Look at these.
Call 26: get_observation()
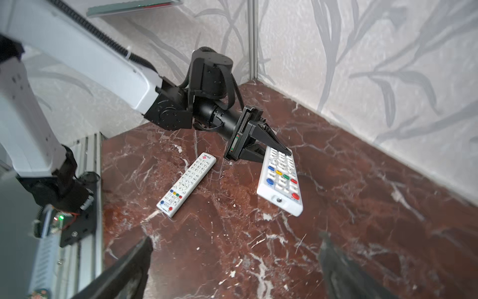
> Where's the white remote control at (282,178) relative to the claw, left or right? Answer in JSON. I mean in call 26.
{"answer": "right"}
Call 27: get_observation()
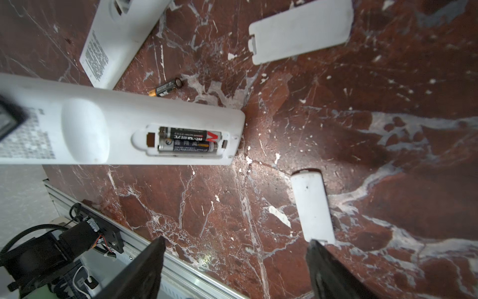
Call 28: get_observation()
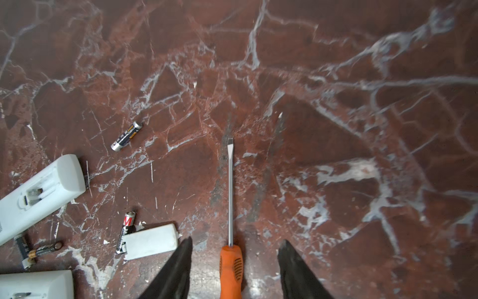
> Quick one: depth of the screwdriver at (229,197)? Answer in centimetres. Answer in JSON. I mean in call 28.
{"answer_cm": 17.2}
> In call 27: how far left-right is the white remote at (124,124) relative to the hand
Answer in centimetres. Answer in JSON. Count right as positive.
{"right_cm": -6.7}
